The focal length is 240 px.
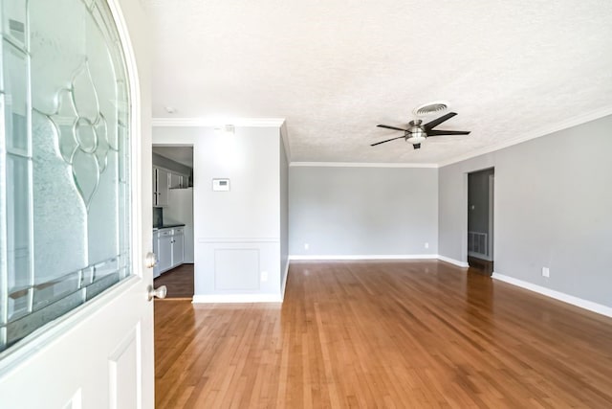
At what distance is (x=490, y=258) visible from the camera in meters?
5.92

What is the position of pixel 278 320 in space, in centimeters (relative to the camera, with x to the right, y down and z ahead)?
(-30, 129, 271)

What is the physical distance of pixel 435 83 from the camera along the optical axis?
2240mm

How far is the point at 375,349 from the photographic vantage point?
215cm

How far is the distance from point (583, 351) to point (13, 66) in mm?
3776

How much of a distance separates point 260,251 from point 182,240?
309 cm

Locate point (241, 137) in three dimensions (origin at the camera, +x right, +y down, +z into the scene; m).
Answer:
(-0.86, -0.89, 3.23)

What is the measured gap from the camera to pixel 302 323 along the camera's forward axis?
2639 mm

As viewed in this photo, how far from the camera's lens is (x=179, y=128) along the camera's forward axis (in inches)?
127

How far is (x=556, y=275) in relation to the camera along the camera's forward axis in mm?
3350

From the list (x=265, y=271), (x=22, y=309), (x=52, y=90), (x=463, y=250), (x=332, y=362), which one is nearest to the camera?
(x=22, y=309)

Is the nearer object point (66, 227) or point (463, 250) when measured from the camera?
point (66, 227)

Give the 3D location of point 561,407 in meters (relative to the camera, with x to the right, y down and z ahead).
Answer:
(1.61, 1.28, 1.53)

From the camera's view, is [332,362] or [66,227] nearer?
[66,227]

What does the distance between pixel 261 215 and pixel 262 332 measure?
1.42 meters

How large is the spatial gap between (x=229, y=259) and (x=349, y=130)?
2.48 metres

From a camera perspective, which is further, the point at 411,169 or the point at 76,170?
the point at 411,169

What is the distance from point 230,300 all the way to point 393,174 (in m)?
4.72

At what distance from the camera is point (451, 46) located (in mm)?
1740

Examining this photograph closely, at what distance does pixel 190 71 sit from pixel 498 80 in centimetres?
272

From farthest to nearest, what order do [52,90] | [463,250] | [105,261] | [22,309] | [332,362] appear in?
1. [463,250]
2. [332,362]
3. [105,261]
4. [52,90]
5. [22,309]

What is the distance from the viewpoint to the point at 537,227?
3592 millimetres

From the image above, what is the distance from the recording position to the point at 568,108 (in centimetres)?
282
